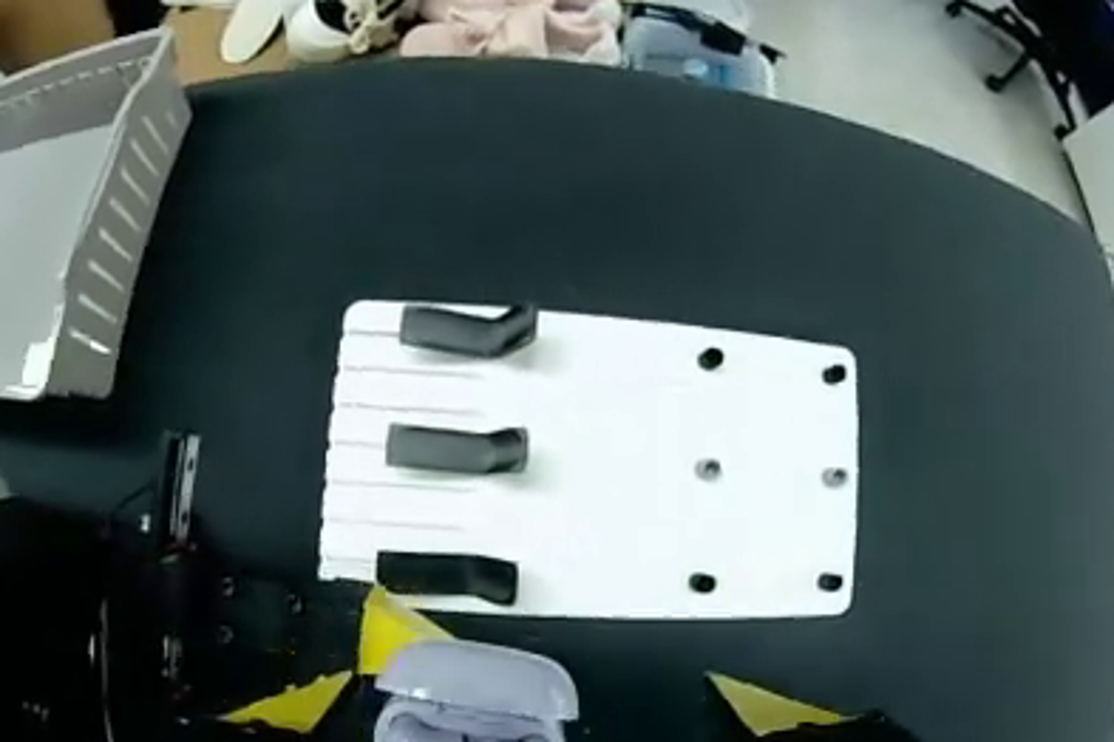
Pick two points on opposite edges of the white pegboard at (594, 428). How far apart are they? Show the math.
Physical size: about 16.0 cm
Edges: (583, 617), (602, 317)
Size in the image = sqrt((602 - 583)^2 + (617 - 317)^2) = 301 px
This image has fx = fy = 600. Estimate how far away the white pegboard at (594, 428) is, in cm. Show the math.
Depth = focal length * physical size / size in the image = 600 * 16.0 / 301 = 31.9 cm
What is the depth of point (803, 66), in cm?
123.4
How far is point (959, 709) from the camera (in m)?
0.317
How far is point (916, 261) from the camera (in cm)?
34.4
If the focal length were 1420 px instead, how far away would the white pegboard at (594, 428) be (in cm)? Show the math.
Depth = focal length * physical size / size in the image = 1420 * 16.0 / 301 = 75.5 cm
